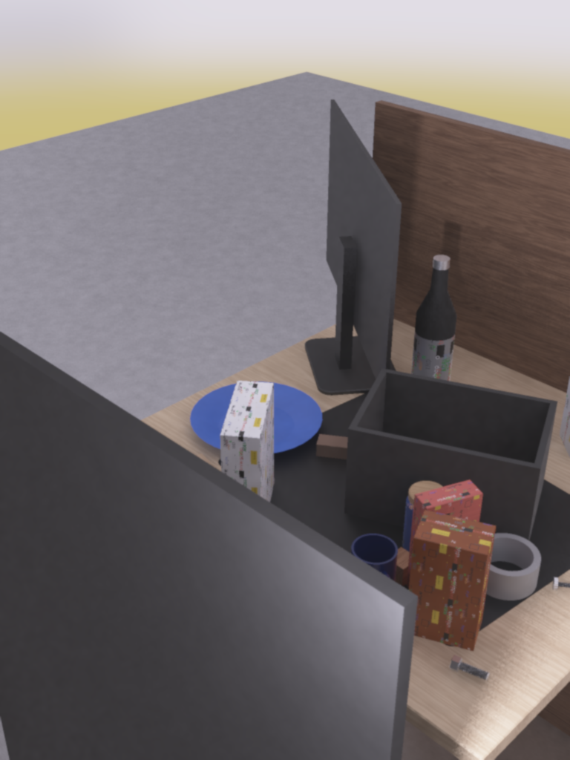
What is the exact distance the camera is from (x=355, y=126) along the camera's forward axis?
6399 millimetres

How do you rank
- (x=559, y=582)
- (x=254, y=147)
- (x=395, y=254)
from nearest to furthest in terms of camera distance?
(x=559, y=582), (x=395, y=254), (x=254, y=147)

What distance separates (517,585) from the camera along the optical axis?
4.821 ft

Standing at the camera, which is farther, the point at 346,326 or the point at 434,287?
the point at 346,326

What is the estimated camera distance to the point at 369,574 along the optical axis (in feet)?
3.054

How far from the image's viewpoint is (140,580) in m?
1.263

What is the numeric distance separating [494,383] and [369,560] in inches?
26.19

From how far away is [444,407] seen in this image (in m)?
1.711

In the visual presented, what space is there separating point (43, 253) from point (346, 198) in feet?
9.863

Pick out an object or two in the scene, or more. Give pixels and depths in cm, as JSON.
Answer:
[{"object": "bottle", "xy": [435, 326], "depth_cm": 183.9}]

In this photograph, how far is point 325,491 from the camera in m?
1.706

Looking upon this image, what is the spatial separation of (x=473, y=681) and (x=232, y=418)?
0.516 meters

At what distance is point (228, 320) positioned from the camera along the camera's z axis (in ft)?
13.515

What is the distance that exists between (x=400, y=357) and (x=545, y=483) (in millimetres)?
484

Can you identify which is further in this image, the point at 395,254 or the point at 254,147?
the point at 254,147

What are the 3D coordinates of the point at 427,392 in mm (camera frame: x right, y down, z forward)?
(246, 22, 1708)

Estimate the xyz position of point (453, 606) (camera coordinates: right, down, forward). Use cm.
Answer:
(23.2, 31.2, 136.8)

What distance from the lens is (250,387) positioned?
1.606 meters
